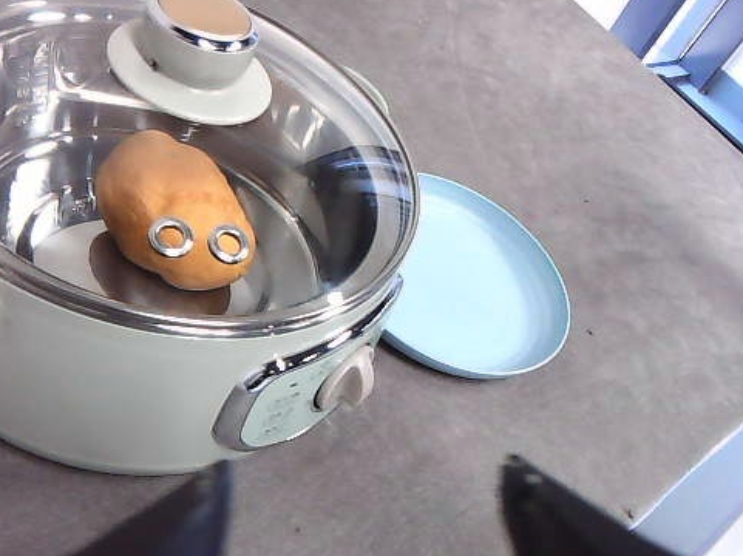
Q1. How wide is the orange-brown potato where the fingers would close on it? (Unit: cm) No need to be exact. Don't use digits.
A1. Nine centimetres

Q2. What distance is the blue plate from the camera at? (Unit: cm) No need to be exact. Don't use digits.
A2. Fifty-six centimetres

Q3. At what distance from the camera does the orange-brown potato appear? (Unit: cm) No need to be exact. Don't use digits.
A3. Thirty-six centimetres

